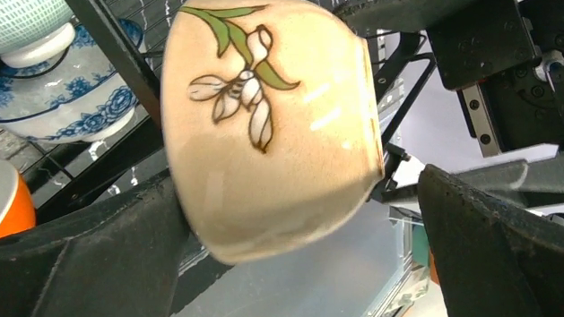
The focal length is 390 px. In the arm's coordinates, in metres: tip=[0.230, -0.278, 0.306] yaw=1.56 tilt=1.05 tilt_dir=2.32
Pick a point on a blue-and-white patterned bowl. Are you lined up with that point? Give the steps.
Blue-and-white patterned bowl: at (62, 100)
Going straight down, the gripper lands at: (102, 111)
Gap right in the picture ≈ -0.019 m
Gap up in the picture ≈ 0.008 m
Picture right, in the arm's axes = (cos(yaw), sin(yaw)) = (cos(1.56), sin(1.56)) = (0.011, 1.000)
Picture up, in the arm's axes = (-sin(yaw), cos(yaw)) = (-1.000, 0.011)
Move = gap right * picture right + gap up * picture up = -0.019 * (0.011, 1.000) + 0.008 * (-1.000, 0.011) = (-0.008, -0.019) m
New position = tip + move = (0.230, -0.278) + (-0.008, -0.019) = (0.222, -0.297) m
Distance to move = sqrt((-0.008)^2 + (-0.019)^2) = 0.021 m
Lined up (within 0.02 m)? 0.021 >= 0.02, so no
